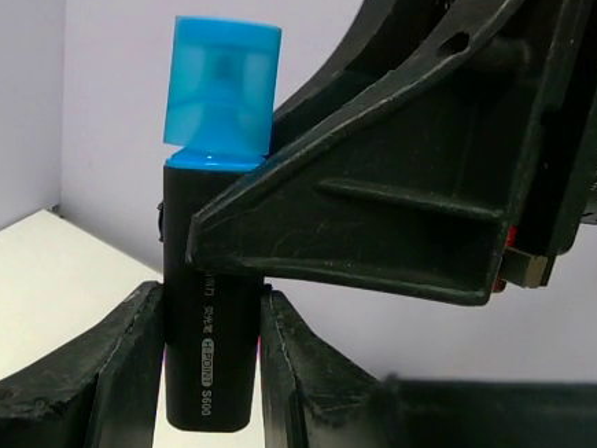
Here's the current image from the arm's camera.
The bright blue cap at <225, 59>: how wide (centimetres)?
2.6 centimeters

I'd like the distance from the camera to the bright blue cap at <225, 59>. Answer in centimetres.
12.6 centimeters

